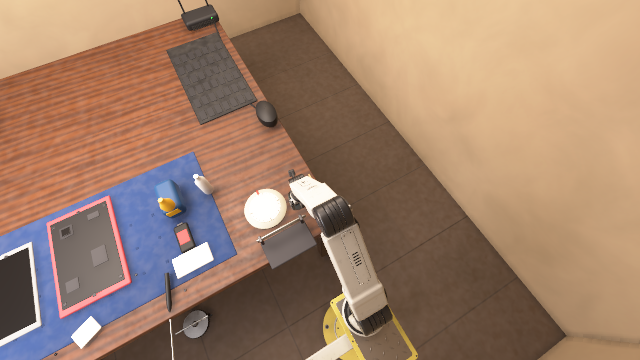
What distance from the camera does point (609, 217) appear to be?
3.922ft

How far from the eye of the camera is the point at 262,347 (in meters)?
1.714

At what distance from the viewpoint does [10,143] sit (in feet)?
4.802

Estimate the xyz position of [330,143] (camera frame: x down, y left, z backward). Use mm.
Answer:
(-310, -89, -2344)

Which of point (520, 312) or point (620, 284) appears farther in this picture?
point (520, 312)

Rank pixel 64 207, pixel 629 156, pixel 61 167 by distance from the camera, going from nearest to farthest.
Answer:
pixel 629 156 → pixel 64 207 → pixel 61 167

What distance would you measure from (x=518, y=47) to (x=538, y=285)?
4.767 feet

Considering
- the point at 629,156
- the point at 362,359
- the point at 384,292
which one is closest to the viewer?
the point at 384,292

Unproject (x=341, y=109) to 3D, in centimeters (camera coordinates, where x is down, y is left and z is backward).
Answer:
(-63.7, -19.4, -249.6)

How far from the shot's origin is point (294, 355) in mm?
1695

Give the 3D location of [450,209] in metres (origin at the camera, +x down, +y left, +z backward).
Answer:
(0.223, -0.985, -2.087)

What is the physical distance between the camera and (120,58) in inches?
67.95

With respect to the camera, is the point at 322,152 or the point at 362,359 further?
the point at 322,152

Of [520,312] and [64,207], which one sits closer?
[64,207]

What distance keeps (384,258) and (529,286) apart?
950 millimetres

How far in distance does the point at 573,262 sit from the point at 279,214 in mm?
1553

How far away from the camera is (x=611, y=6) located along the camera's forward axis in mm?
899

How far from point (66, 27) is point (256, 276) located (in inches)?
95.75

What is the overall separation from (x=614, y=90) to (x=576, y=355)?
4.679 ft

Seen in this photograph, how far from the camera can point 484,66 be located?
139.4 centimetres

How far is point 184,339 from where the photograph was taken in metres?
1.736

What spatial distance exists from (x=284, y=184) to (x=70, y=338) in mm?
1029

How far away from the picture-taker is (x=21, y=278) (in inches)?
45.53
